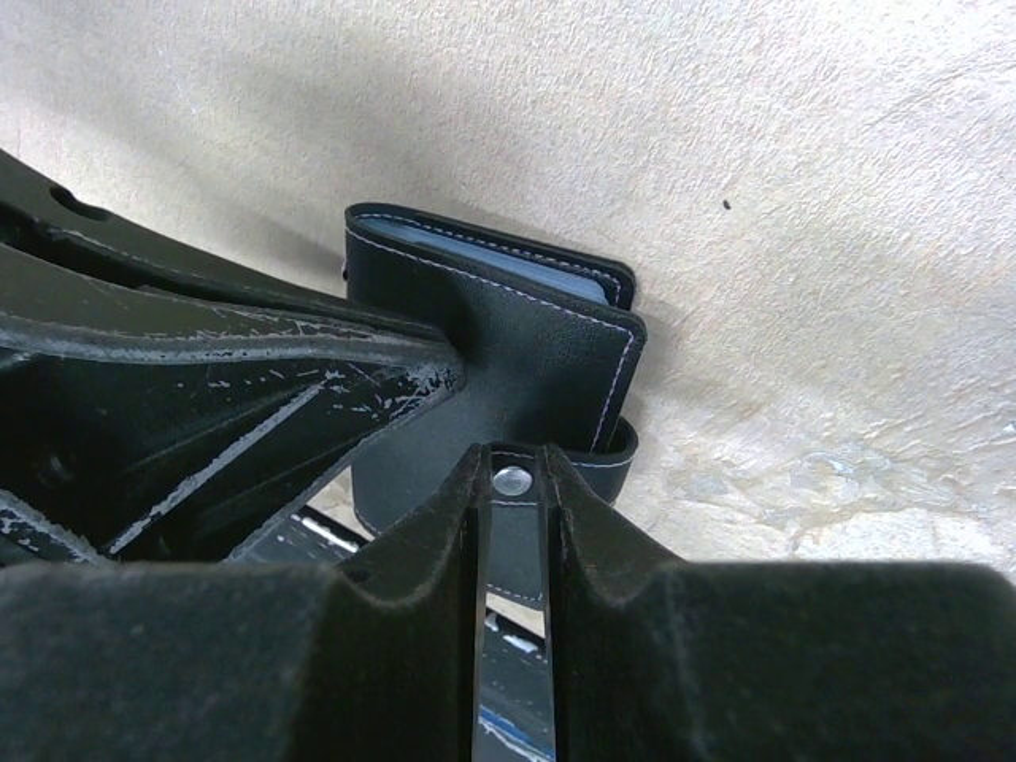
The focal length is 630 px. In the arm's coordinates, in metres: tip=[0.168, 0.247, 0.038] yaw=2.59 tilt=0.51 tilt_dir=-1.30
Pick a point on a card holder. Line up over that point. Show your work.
Card holder: at (542, 324)
Going straight down, the gripper lands at: (530, 431)
Gap right in the image ≈ 0.003 m
Gap up in the image ≈ 0.030 m
Image right, in the arm's axes = (cos(yaw), sin(yaw)) = (cos(2.59), sin(2.59)) = (-0.852, 0.524)
Image up, in the arm's axes = (-sin(yaw), cos(yaw)) = (-0.524, -0.852)
Move = gap right · image right + gap up · image up = 0.003 · (-0.852, 0.524) + 0.030 · (-0.524, -0.852) = (-0.018, -0.024) m
Goal = tip + move = (0.168, 0.247) + (-0.018, -0.024) = (0.150, 0.223) m
Length of the move = √((-0.018)² + (-0.024)²) = 0.030 m
Lined up to begin with (within 0.02 m)? 0.030 ≥ 0.02, so no
